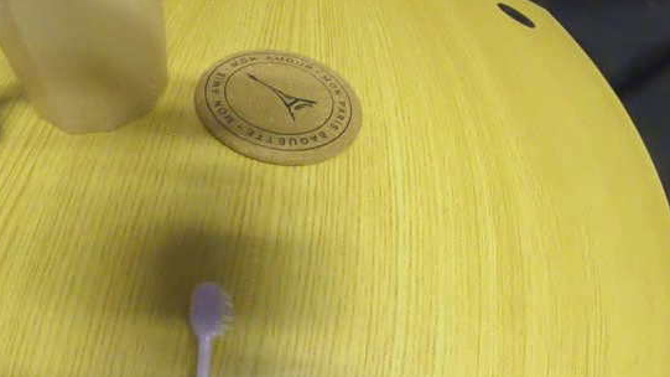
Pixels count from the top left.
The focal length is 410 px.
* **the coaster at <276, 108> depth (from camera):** 0.204 meters.
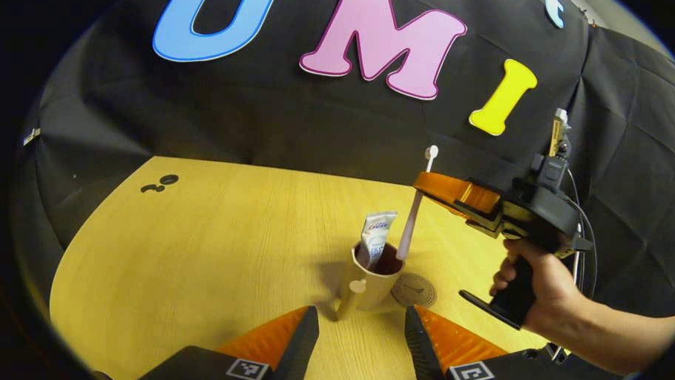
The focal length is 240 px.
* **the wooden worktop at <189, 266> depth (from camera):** 0.319 meters.
